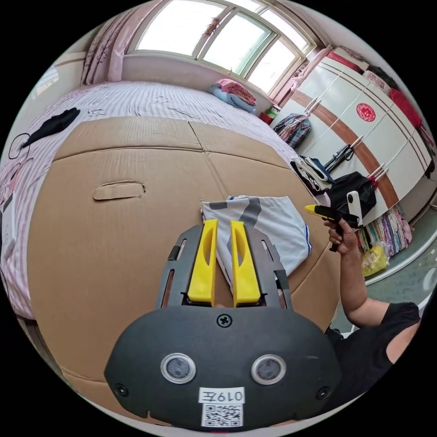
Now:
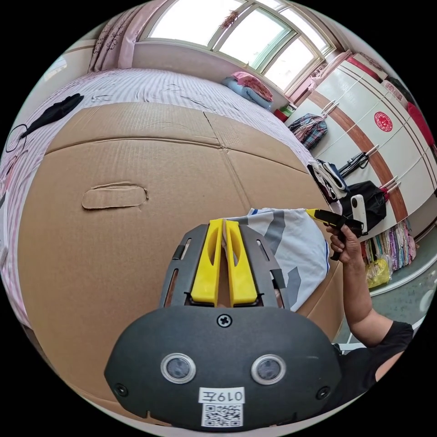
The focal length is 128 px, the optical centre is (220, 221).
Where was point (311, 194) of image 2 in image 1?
[293, 187]
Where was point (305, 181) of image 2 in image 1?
[287, 176]
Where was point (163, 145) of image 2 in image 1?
[155, 152]
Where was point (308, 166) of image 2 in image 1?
[291, 163]
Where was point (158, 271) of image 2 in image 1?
[153, 242]
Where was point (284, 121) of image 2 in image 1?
[269, 123]
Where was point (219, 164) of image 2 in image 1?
[201, 164]
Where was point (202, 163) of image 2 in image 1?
[187, 164]
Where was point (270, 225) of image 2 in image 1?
[246, 209]
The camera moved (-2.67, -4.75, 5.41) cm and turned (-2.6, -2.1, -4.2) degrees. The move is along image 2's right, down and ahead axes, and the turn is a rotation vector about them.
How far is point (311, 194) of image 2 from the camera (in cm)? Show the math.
In image 1: (293, 187)
Lens distortion: too large to triangulate
Depth ≈ 52.5 cm
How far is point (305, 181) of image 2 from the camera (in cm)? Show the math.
In image 1: (287, 176)
Lens distortion: too large to triangulate
Depth ≈ 55.9 cm
